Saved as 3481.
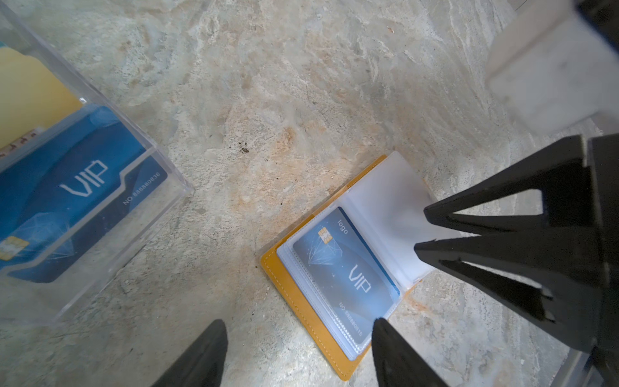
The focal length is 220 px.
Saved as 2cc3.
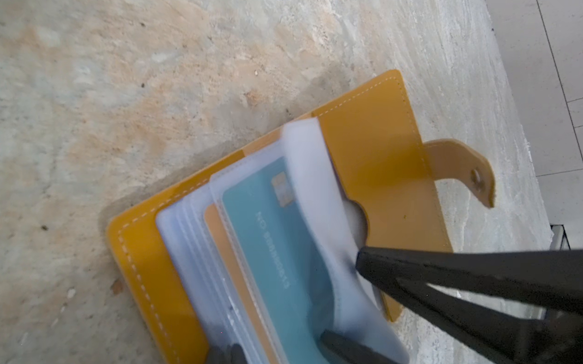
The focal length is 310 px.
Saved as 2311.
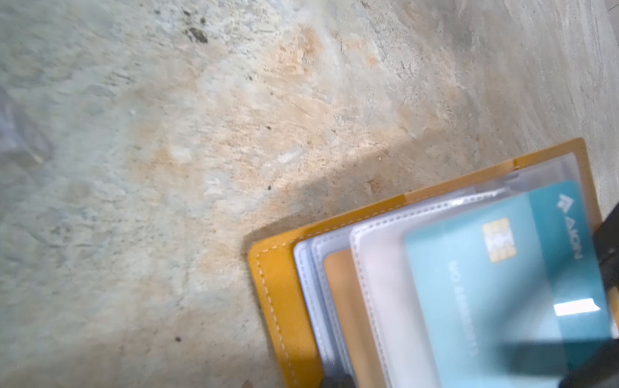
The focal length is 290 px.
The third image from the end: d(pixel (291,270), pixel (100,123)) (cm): 14
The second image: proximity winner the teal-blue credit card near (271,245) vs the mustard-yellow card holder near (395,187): teal-blue credit card
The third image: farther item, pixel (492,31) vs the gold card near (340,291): pixel (492,31)
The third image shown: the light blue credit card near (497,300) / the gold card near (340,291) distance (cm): 5
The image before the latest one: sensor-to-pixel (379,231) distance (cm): 16
